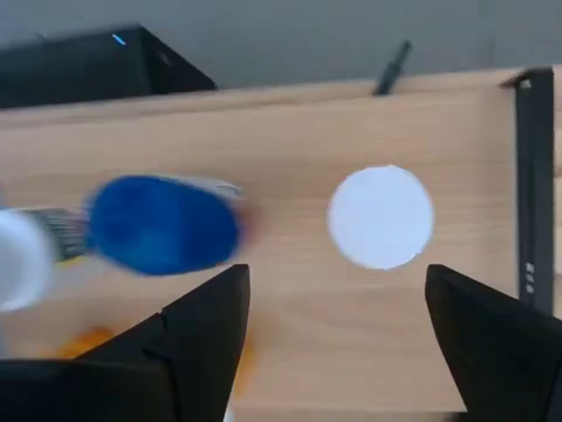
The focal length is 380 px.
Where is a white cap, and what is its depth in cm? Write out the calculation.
Position in the image: (381, 212)
Edges: (338, 243), (425, 190)
Span in the image = sqrt((425 - 338)^2 + (243 - 190)^2) = 102 px
Real span: about 4.5 cm
Depth = focal length * real span / span in the image = 380 * 4.5 / 102 = 16.8 cm
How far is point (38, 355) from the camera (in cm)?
26.2
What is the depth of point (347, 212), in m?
0.171
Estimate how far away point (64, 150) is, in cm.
24.8
